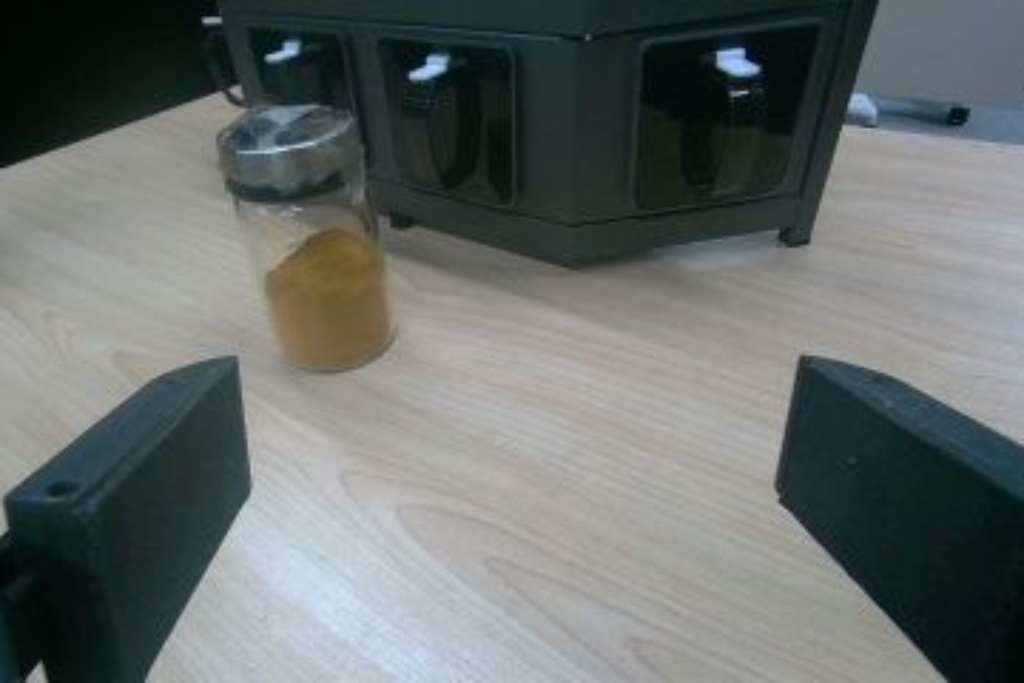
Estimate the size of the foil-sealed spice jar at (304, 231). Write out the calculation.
Actual span ≈ 11.5 cm
Edge pixels: (282, 109), (331, 372)
Apparent span = √((331 - 282)² + (372 - 109)²) = 268 px
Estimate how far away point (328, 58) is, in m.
0.355
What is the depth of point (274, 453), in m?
0.253
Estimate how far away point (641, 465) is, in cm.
23.5
